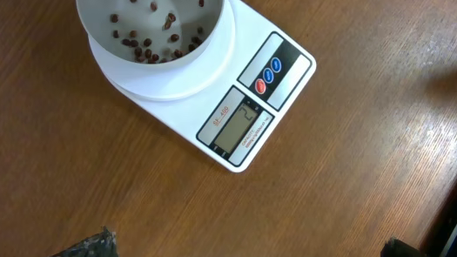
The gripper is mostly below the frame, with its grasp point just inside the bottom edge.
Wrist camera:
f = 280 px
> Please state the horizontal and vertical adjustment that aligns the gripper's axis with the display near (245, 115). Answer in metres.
0.007m to the left, 0.024m down.
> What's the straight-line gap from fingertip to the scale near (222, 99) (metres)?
approx 0.219m
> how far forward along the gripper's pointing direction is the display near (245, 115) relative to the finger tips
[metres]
About 0.214m.
